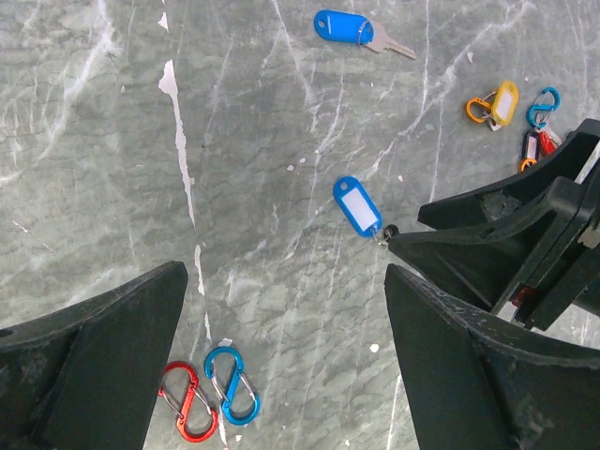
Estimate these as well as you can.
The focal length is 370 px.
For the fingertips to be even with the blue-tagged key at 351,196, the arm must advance 10.6 centimetres.
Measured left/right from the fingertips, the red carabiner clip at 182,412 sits 6.9 centimetres to the left.
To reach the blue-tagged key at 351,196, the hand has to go right.
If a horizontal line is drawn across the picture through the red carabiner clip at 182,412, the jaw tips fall above it.
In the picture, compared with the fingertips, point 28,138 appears higher.
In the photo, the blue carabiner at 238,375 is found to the left of the gripper.
